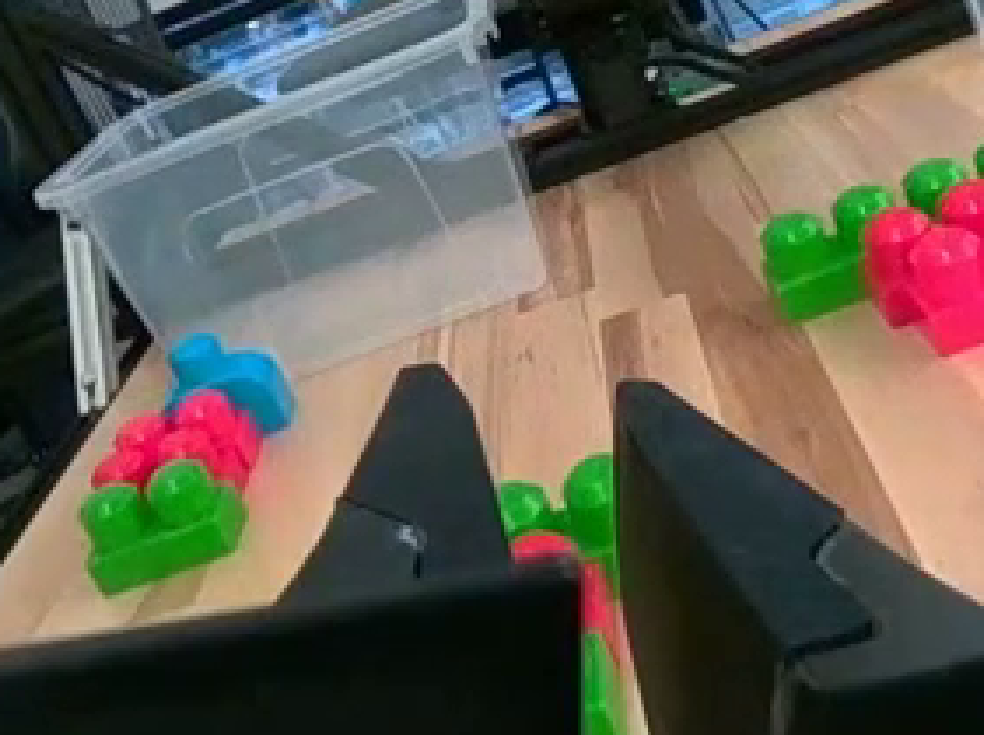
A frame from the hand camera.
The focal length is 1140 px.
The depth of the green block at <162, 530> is 0.48 meters.
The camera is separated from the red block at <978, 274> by 0.41 meters.
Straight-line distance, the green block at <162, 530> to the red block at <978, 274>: 0.34 meters.
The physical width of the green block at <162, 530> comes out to 0.04 meters.
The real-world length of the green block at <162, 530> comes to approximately 0.07 meters.
